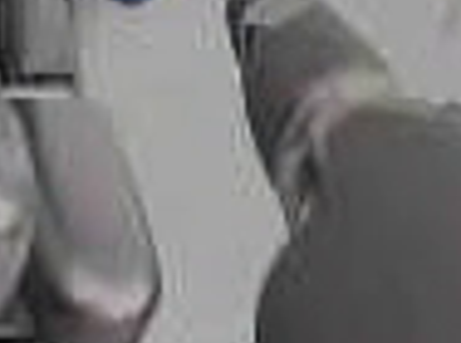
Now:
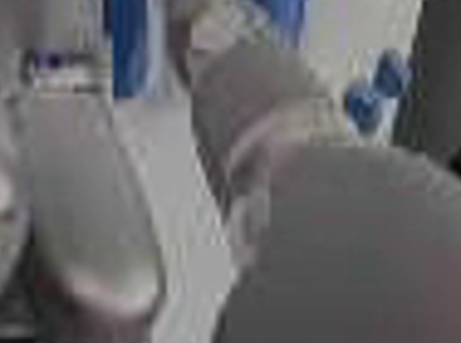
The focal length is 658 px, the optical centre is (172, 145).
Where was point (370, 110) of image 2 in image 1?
out of view
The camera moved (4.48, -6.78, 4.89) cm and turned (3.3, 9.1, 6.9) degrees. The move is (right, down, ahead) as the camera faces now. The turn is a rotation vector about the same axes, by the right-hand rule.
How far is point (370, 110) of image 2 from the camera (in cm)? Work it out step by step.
Same point in image 1: out of view, so can't triangulate
Depth by eye ≈ 29.4 cm
